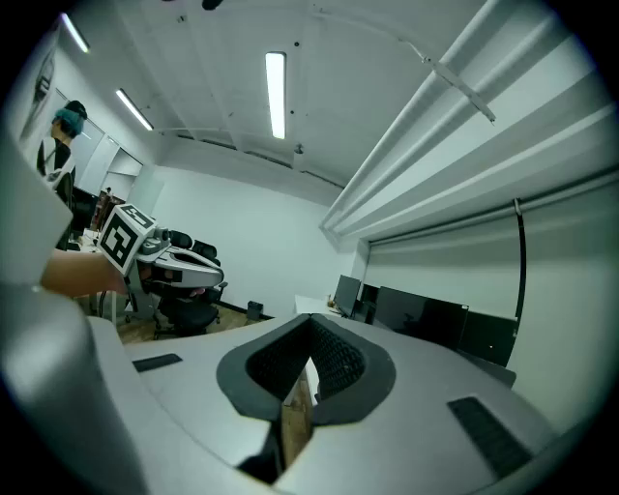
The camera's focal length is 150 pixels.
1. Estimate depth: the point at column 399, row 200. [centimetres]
around 121.9 cm
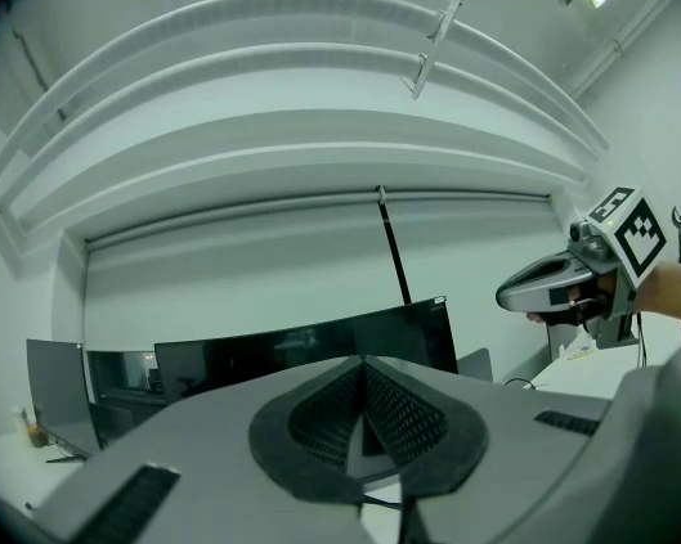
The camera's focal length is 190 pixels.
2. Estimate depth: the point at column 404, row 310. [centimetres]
around 37.5 cm
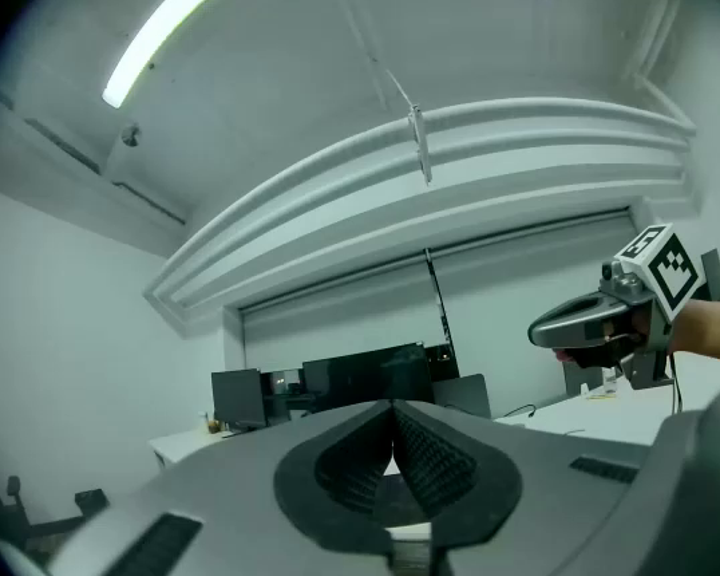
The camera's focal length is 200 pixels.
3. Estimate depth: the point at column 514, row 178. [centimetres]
around 92.0 cm
